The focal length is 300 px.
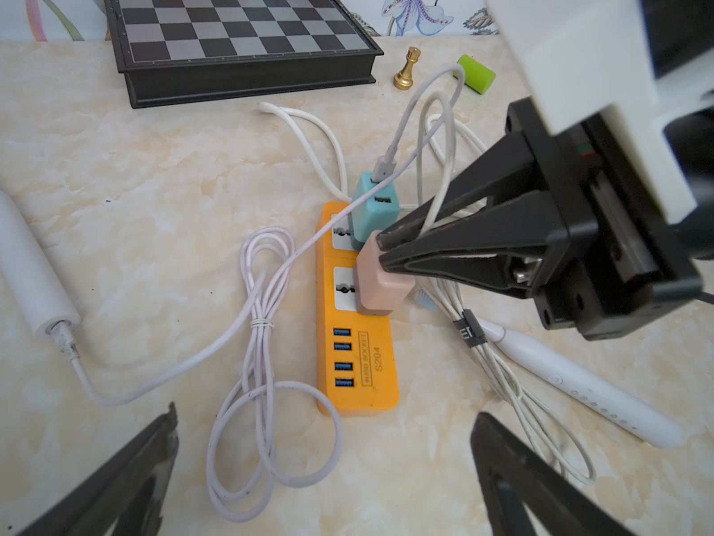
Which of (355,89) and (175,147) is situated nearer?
(175,147)

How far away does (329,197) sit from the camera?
0.304m

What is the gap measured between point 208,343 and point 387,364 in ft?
0.418

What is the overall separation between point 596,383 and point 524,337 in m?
0.058

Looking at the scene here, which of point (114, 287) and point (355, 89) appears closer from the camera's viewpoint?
point (114, 287)

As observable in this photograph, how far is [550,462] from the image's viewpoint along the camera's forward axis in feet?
0.783

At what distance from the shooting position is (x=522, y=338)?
10.11 inches

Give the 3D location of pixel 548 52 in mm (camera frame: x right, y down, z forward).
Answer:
(38, -41, 64)

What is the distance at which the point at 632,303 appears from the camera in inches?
4.44

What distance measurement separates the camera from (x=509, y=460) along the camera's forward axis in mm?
83

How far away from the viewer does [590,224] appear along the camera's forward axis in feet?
0.376

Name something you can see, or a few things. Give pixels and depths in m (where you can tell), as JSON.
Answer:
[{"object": "bundled white cable", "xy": [504, 372]}, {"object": "pink adapter", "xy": [379, 288], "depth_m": 0.187}, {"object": "teal adapter", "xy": [374, 213], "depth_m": 0.208}, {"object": "orange power strip", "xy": [359, 372], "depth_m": 0.196}, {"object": "white electric toothbrush", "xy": [20, 250], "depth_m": 0.186}]

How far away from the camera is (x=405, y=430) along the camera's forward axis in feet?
0.717

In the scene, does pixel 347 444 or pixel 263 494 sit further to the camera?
pixel 347 444

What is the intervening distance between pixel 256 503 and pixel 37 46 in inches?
19.64

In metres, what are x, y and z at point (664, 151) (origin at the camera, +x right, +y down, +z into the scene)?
(0.082, -0.030, 0.090)

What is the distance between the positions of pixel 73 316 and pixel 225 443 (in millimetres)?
128

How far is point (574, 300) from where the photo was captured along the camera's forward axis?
0.137m
